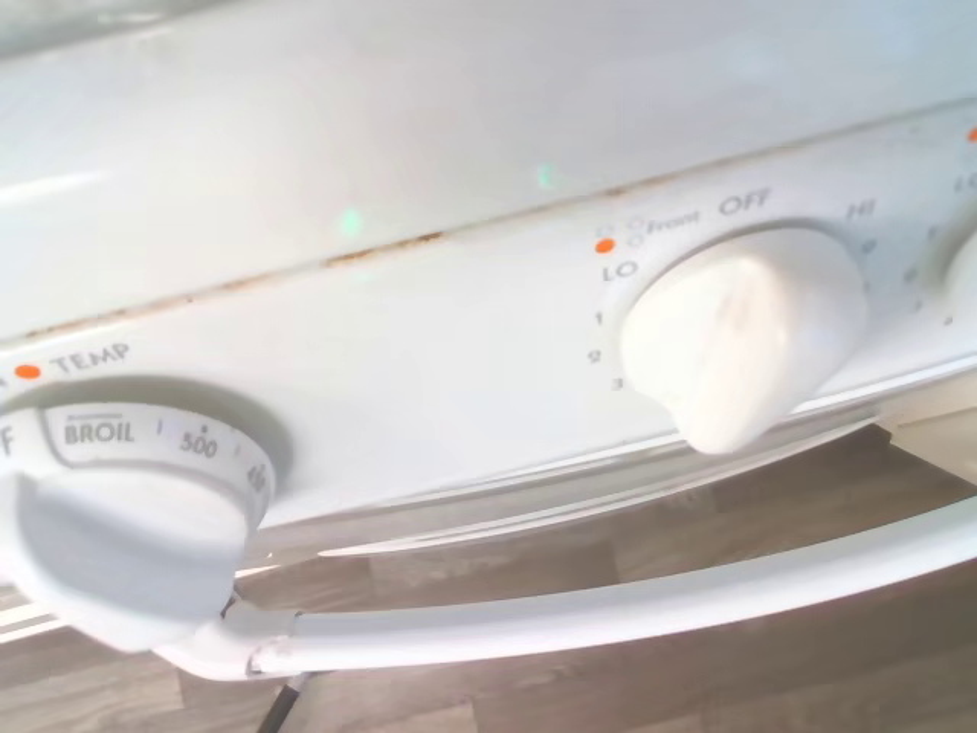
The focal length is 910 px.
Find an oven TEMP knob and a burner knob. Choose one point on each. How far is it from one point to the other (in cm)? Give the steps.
Oven TEMP knob: at (128, 518), depth ≈ 17.0 cm
Burner knob: at (742, 335), depth ≈ 17.2 cm
Offset across the image ≈ 11.9 cm
Depth offset = 17.2 - 17.0 = 0.2 cm
Total distance = √(offset across the image² + depth offset²) = √(11.9² + 0.2²) = 11.9 cm
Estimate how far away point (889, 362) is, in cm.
22.8
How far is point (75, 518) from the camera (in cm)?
16.4
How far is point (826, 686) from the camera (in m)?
1.006
